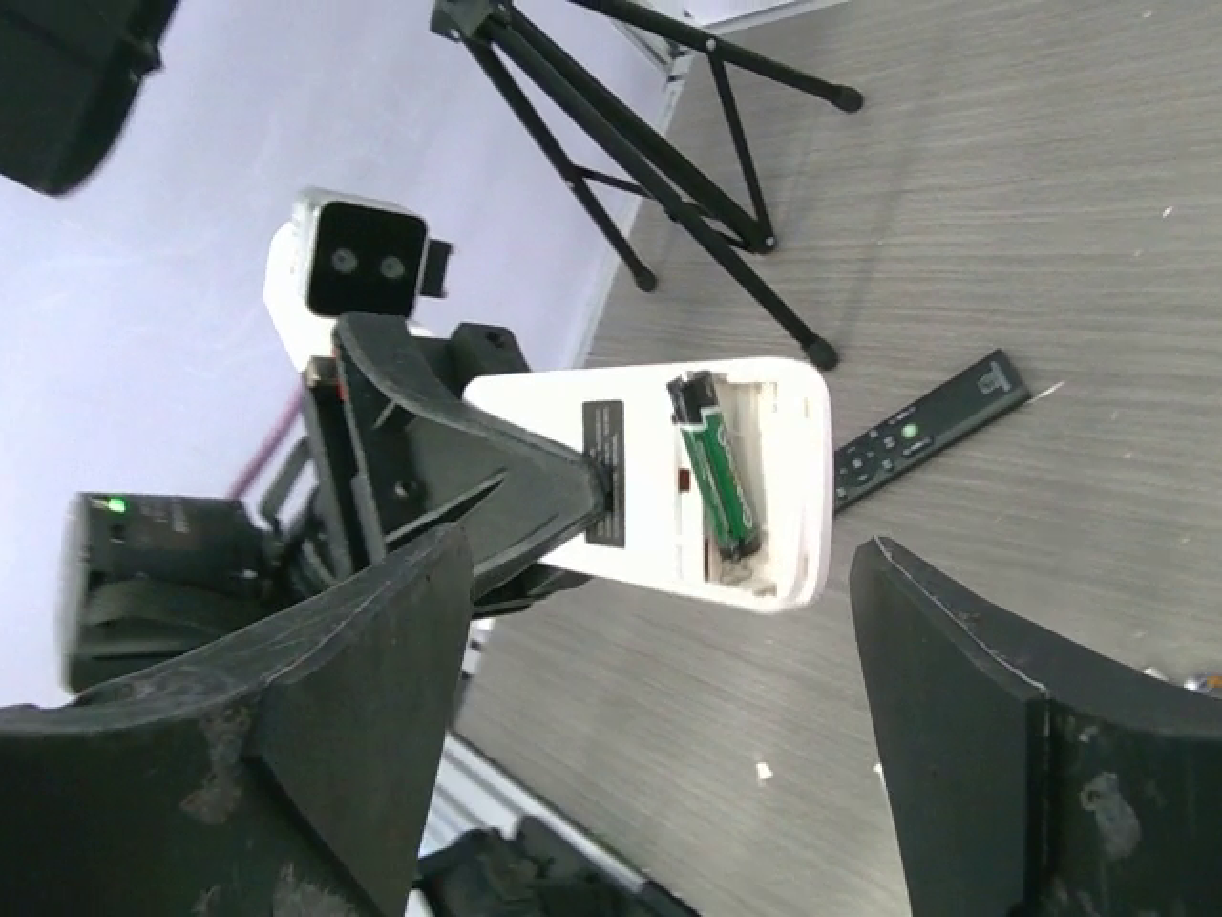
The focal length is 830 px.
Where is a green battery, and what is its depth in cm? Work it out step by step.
Pixel: (697, 409)
Edge pixels: (686, 373), (741, 556)
Apparent size = sqrt((741 - 686)**2 + (556 - 373)**2) = 191 px
Real size ~ 4.1 cm
Distance from the camera = focal length * real size / apparent size = 830 * 4.1 / 191 = 17.8 cm
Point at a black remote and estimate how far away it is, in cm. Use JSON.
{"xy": [984, 392], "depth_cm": 49.9}
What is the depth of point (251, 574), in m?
0.298
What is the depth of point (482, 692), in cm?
73.3
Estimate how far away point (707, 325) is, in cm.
68.8
